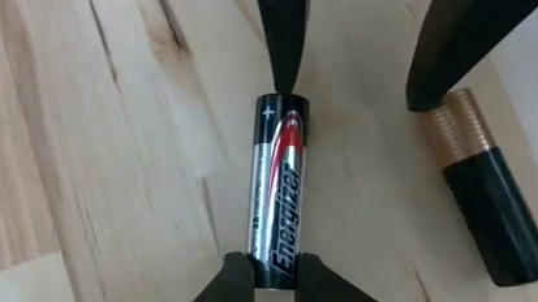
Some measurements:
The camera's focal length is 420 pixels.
On the image's horizontal axis, does the silvery cylindrical battery at 282,108 fall left or right of the copper-and-black battery at 502,224?
left
On screen, must the silvery cylindrical battery at 282,108 move down or up to reach the copper-and-black battery at 502,224?
down
